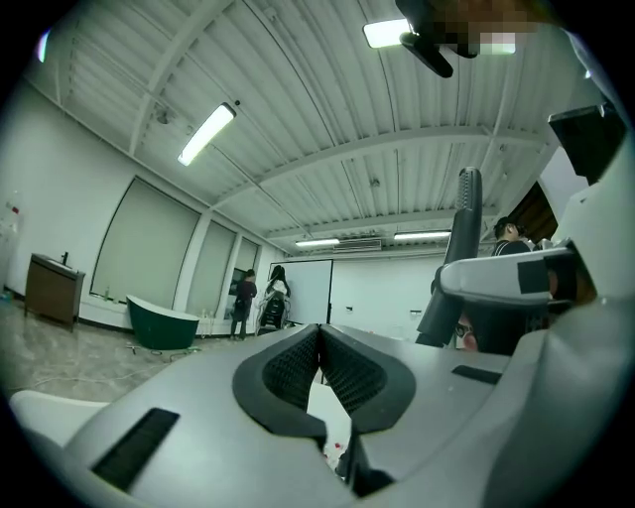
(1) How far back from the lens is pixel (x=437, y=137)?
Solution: Maybe 1669 millimeters.
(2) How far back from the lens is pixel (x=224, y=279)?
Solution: Maybe 4477 millimeters.
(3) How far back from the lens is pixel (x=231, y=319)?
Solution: Maybe 4401 millimeters.
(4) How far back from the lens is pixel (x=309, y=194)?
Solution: Maybe 3740 millimeters.
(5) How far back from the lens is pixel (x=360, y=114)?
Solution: Maybe 1801 millimeters.
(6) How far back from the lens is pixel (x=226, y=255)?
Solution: Maybe 4650 millimeters.
